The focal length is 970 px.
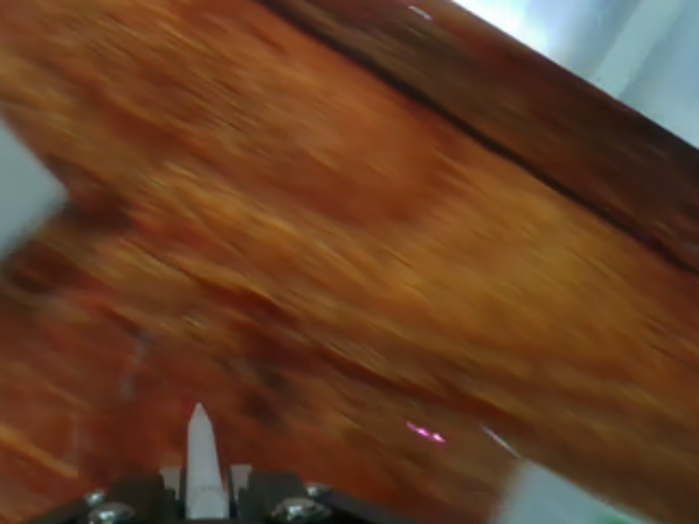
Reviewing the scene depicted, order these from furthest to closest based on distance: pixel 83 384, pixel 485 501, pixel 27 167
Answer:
1. pixel 485 501
2. pixel 83 384
3. pixel 27 167

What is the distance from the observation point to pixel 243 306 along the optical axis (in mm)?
585

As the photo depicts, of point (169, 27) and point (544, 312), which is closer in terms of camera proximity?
point (169, 27)

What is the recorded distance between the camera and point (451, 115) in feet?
1.969

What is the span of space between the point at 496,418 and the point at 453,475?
4.3 cm

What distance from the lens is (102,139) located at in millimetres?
569

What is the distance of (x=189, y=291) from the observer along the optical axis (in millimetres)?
580

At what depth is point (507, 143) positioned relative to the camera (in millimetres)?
606

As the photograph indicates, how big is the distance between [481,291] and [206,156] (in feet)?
0.605

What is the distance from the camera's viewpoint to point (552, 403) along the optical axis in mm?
615

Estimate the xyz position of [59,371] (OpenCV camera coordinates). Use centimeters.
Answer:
(-17.2, 6.6, 57.0)

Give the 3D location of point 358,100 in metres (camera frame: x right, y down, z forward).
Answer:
(0.005, -0.097, 0.591)

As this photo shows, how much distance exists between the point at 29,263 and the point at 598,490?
0.368 m

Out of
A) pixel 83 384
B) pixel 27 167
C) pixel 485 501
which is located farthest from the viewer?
pixel 485 501

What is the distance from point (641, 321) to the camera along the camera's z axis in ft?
2.039

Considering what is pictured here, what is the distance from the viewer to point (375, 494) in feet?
1.971

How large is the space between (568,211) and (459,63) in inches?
4.34

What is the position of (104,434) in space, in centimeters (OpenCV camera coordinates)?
(-14.5, 10.3, 57.5)

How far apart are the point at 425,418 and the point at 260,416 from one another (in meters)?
0.099

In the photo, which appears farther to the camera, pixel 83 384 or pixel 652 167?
pixel 652 167

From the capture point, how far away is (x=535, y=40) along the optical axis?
608mm

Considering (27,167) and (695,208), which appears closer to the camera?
(27,167)

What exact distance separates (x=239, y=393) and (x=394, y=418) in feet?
0.312
